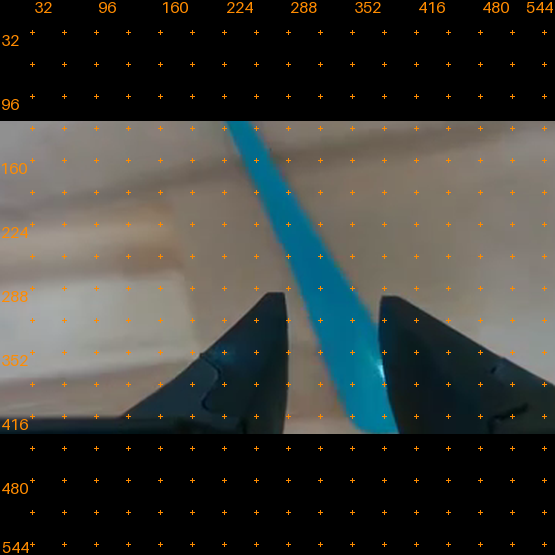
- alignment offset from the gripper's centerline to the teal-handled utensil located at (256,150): Left 1.8 centimeters; up 3.4 centimeters
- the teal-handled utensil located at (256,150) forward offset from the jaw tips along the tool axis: 1.6 centimeters
